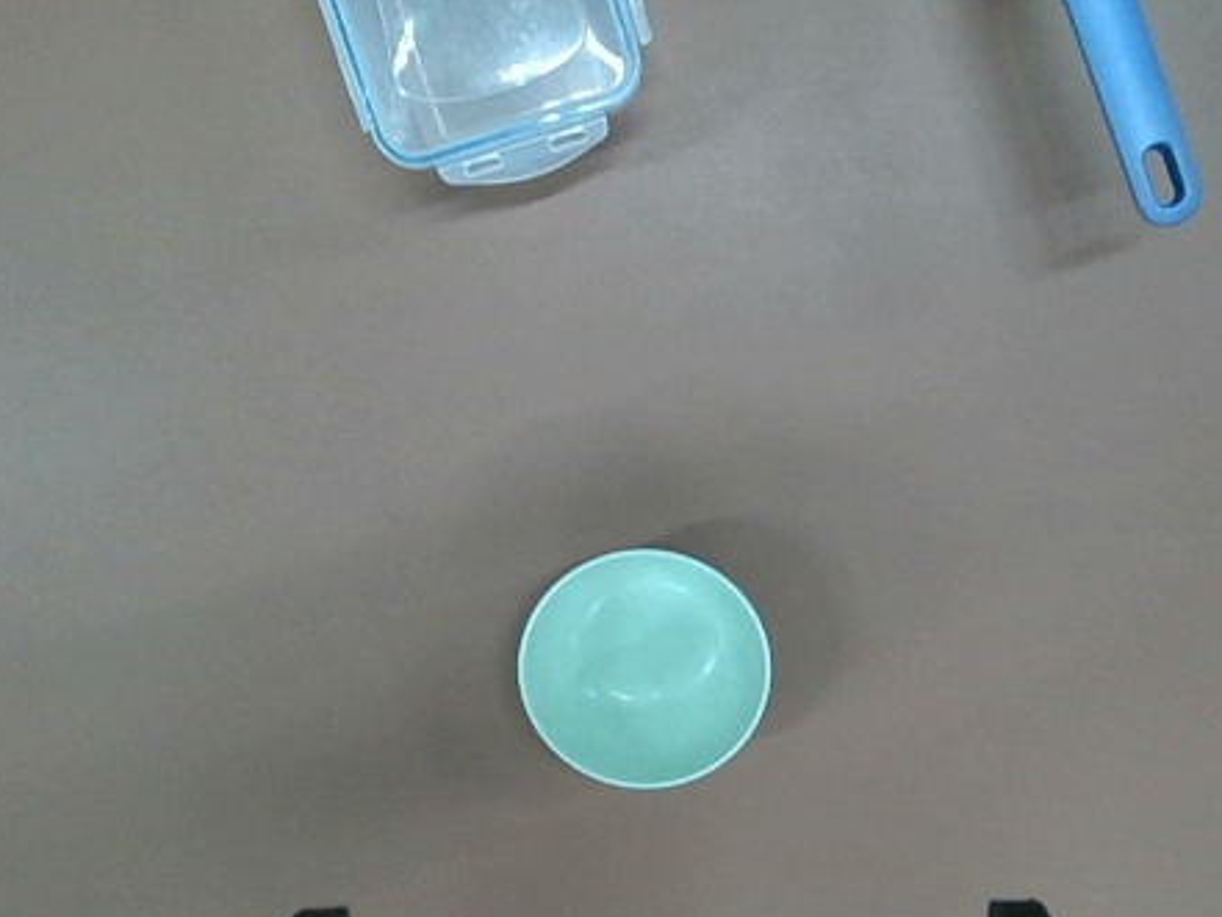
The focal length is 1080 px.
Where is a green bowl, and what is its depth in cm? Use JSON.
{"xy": [641, 669], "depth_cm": 61.6}
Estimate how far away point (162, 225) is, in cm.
56.1
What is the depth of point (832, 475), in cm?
60.1
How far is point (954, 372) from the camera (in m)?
0.592
